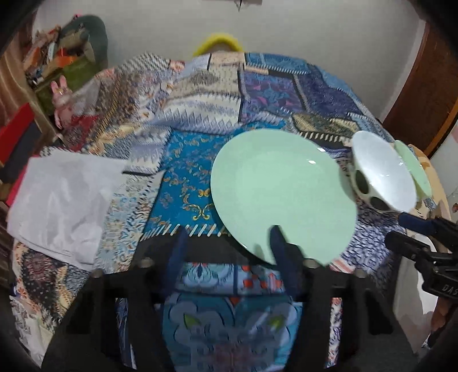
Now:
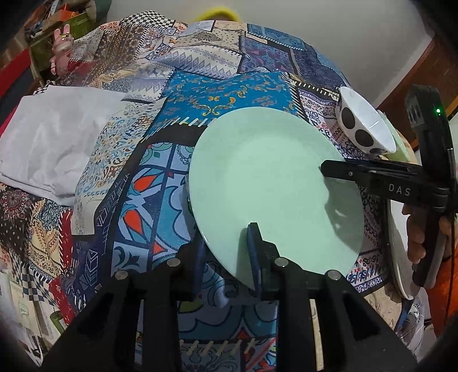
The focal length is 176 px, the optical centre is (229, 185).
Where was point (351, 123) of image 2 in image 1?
[365, 189]
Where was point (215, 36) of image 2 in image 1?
[213, 75]
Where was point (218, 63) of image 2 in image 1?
[216, 114]
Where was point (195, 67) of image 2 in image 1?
[192, 123]
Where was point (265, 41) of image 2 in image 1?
[266, 72]
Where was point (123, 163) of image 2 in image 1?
[128, 262]
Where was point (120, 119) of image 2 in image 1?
[123, 197]
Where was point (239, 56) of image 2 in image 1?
[238, 100]
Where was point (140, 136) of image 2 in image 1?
[140, 229]
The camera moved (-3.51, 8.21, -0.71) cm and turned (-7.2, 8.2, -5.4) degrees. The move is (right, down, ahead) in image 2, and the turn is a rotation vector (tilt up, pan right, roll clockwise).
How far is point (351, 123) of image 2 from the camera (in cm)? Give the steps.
Same point in image 1: (365, 189)
Lens distortion: too large to triangulate
Depth by eye ~ 19.2 cm
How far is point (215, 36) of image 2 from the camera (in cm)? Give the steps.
Same point in image 1: (213, 75)
Lens distortion: too large to triangulate
Depth by eye ~ 41.5 cm
